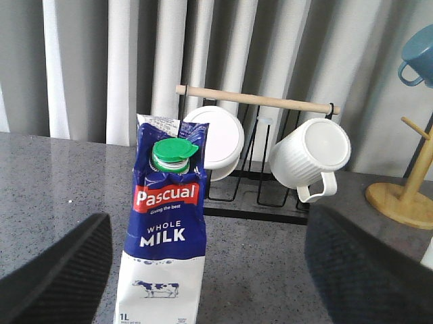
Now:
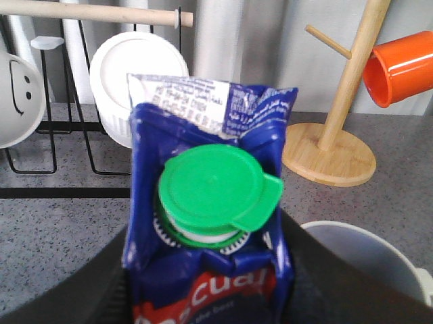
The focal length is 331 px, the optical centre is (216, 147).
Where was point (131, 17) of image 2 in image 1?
[303, 107]
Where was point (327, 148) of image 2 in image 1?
[407, 202]
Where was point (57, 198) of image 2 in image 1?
[237, 218]
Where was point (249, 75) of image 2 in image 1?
hidden
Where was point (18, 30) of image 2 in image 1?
[195, 104]
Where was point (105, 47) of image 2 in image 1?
[305, 126]
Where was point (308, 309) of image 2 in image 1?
on the gripper
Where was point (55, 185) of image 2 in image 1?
[234, 209]
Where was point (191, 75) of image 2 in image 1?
hidden
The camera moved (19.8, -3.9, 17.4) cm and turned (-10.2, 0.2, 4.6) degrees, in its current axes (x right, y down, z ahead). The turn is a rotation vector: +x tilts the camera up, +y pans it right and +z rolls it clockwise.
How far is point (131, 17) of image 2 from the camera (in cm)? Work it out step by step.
Match in image 1: (303, 107)
Lens distortion: small
Without the rotation = (303, 107) rotated by (10.2, -0.2, -4.6) degrees = (299, 38)
Parallax in x = 299 - 131 = 168 px
Pixels from centre = 299 - 216 = 83 px
Depth = (focal length · move right - pixels from centre · move ahead) / parallax = (331 · 19.8 - 83 · 17.4) / 168 = (6553.8 - 1444.2) / 168 = 5109.6 / 168 = 30.4 cm
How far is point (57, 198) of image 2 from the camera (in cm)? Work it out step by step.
Match in image 1: (237, 218)
Lens distortion: small
Without the rotation = (237, 218) rotated by (10.2, -0.2, -4.6) degrees = (239, 156)
Parallax in x = 239 - 57 = 182 px
Pixels from centre = 239 - 216 = 23 px
Depth = (focal length · move right - pixels from centre · move ahead) / parallax = (331 · 19.8 - 23 · 17.4) / 182 = (6553.8 - 400.2) / 182 = 6153.6 / 182 = 33.8 cm
